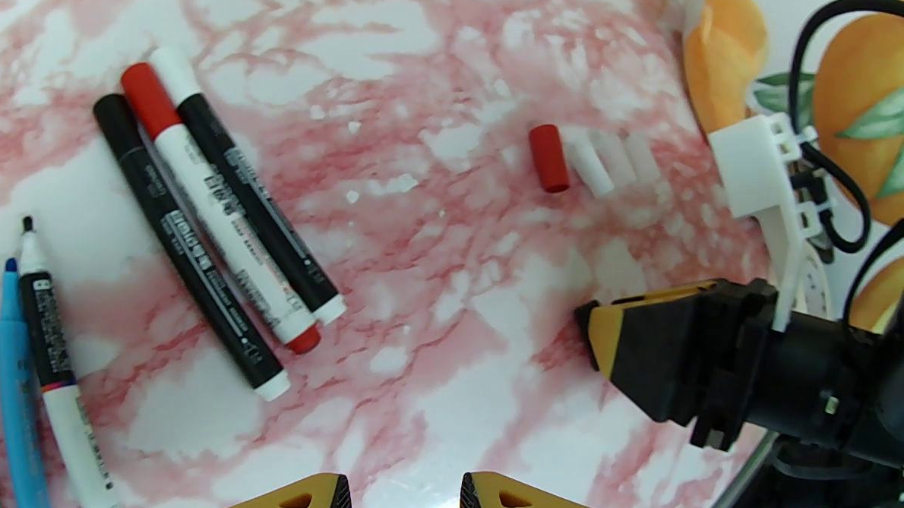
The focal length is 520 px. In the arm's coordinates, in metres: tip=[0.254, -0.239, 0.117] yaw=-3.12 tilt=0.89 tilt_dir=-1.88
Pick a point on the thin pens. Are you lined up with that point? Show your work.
Thin pens: at (26, 418)
Spot straight below the gripper: (271, 444)
Offset right in the image ≈ -0.100 m
Offset up in the image ≈ -0.001 m
Image right, in the arm's axes = (cos(yaw), sin(yaw)) = (cos(-3.12), sin(-3.12)) = (-1.000, -0.022)
Image up, in the arm's axes = (-sin(yaw), cos(yaw)) = (0.022, -1.000)
Move = offset right * image right + offset up * image up = -0.100 * (-1.000, -0.022) + (-0.001) * (0.022, -1.000) = (0.100, 0.003) m
Target = tip + move = (0.254, -0.239) + (0.100, 0.003) = (0.354, -0.236) m
Distance to move = sqrt(0.100^2 + 0.003^2) = 0.100 m
Lined up (within 0.02 m)? 0.100 >= 0.02, so no
